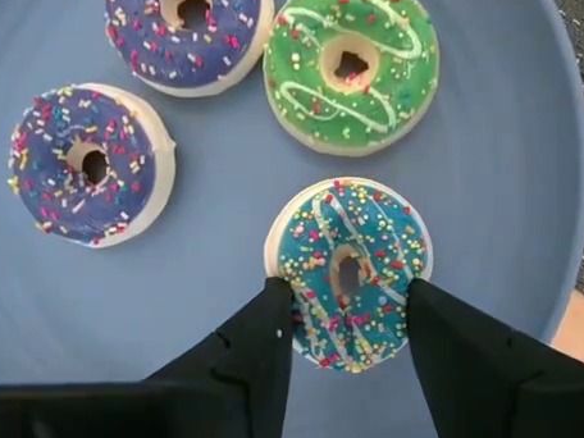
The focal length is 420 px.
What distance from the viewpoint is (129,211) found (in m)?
0.12

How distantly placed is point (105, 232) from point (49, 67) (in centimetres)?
5.7

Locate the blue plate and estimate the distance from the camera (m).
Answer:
(501, 247), 0.115 m

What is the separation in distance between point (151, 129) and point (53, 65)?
0.141 feet

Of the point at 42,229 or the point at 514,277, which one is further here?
the point at 42,229

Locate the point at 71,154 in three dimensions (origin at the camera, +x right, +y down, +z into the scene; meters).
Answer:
(-0.066, -0.019, 0.127)

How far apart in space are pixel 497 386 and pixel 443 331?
0.058 ft

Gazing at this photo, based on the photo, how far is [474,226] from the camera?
120 millimetres

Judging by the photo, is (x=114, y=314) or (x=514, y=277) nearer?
(x=514, y=277)

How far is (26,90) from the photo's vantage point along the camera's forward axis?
0.448ft

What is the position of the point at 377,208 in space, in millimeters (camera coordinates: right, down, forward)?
(21, -3, 104)

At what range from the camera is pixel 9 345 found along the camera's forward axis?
0.435ft

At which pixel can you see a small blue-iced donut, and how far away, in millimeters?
[347,251], 106 millimeters

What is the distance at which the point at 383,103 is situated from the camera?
11.2cm

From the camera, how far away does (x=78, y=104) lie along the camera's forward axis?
0.12 m

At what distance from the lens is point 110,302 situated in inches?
5.49

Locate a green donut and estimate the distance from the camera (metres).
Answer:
(350, 67), 0.121 metres

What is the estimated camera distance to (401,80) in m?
0.11

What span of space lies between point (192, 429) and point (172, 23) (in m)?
0.12
